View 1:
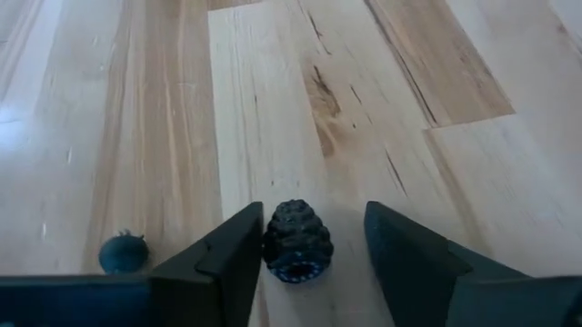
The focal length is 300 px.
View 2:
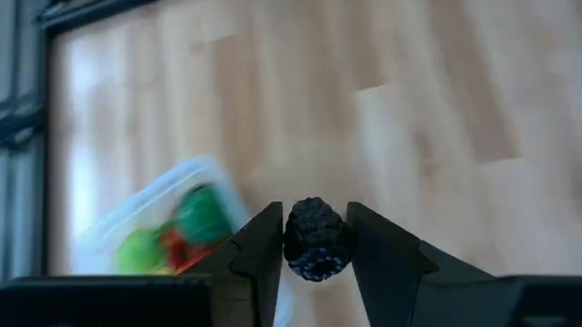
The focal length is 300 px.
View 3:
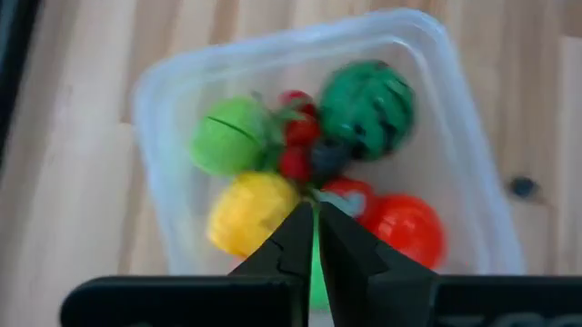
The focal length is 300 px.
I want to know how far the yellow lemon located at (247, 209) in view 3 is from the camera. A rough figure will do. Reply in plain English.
I'd estimate 6 inches.
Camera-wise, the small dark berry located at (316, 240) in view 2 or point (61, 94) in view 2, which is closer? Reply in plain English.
It looks like the small dark berry located at (316, 240) in view 2 is nearer.
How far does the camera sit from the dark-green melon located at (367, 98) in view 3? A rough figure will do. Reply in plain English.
About 7 inches from the camera.
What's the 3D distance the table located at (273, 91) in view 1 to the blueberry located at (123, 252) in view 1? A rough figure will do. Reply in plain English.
About 4 inches apart.
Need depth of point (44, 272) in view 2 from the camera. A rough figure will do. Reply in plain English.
That's 14 inches.
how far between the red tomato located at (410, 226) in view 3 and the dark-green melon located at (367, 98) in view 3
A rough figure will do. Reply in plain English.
Straight line: 3 inches.
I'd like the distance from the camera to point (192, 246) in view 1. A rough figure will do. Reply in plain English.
3 inches, roughly.
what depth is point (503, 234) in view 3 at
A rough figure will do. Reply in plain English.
About 9 inches from the camera.
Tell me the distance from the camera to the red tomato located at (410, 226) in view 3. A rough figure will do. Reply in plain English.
That's 6 inches.
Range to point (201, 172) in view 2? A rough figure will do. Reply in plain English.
The camera is 13 inches from point (201, 172) in view 2.
